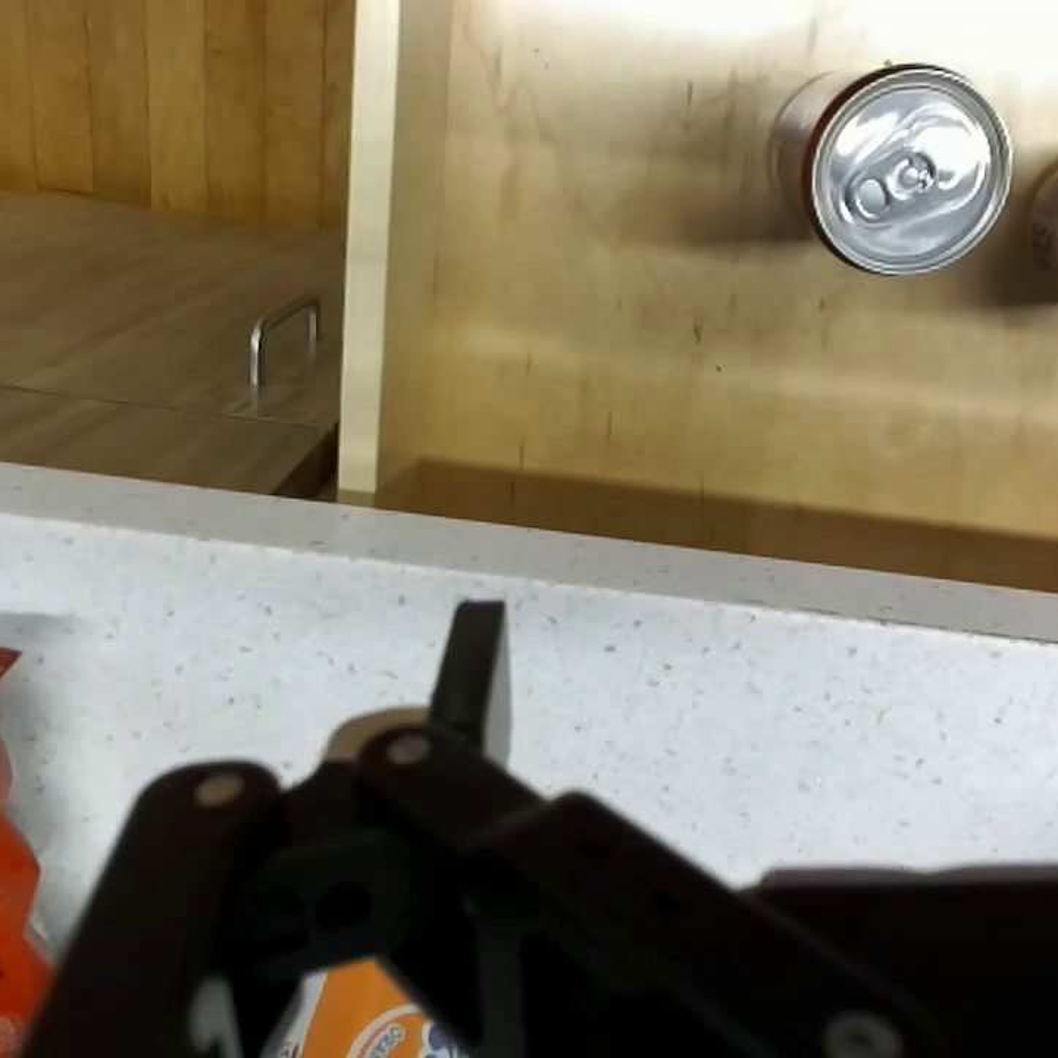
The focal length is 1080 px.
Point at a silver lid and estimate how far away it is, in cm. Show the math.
Position in the image: (910, 174)
Opposite edges: (838, 103), (976, 241)
Apparent size = √((976 − 838)² + (241 − 103)²) = 195 px
Actual size ≈ 5.4 cm
Depth = focal length × actual size ÷ apparent size = 1080 × 5.4 ÷ 195 = 29.9 cm
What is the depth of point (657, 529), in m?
0.445
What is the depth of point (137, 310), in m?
0.629
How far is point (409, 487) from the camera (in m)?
0.416
